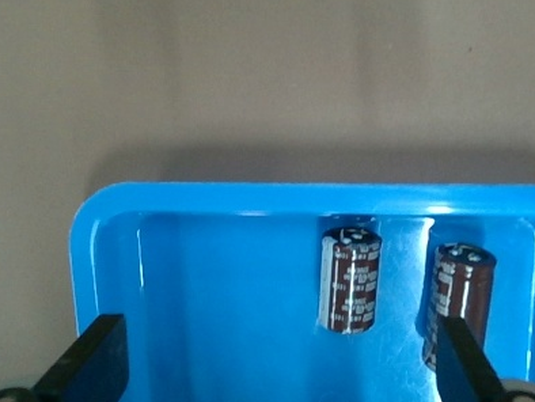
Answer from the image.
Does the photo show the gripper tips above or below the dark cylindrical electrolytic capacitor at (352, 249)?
In the photo, the gripper tips are below the dark cylindrical electrolytic capacitor at (352, 249).

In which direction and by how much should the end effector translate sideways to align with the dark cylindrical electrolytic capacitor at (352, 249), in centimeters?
It's 2.8 centimeters to the right.

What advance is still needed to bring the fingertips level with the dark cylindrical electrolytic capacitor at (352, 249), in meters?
Approx. 0.088 meters.

